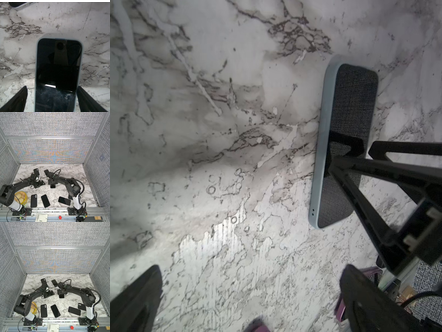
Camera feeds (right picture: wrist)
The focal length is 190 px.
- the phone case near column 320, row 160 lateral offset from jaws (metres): right by 0.068
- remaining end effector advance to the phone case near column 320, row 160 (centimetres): 9.7
